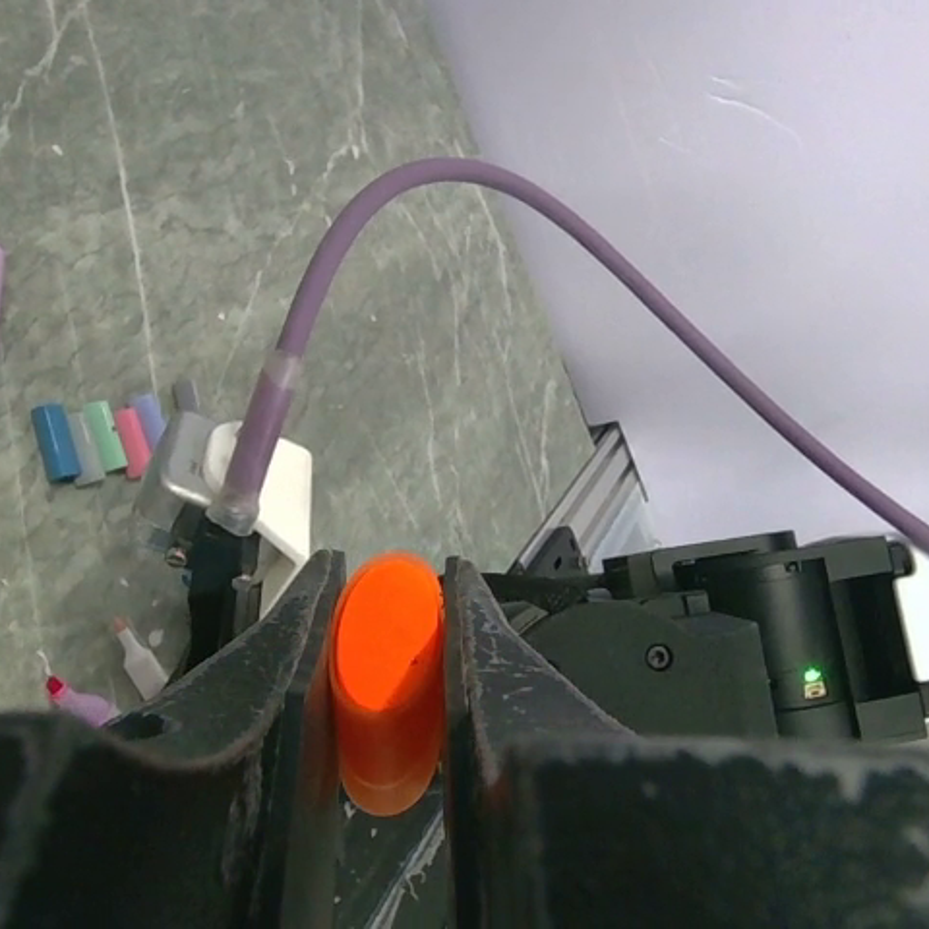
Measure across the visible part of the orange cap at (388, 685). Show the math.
Real span ≈ 1.1 cm
Edge pixels: (331, 685), (442, 685)
Span in pixels = 442 - 331 = 111 px
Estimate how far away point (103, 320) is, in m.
0.382
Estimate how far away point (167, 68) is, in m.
0.447
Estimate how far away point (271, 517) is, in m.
0.221
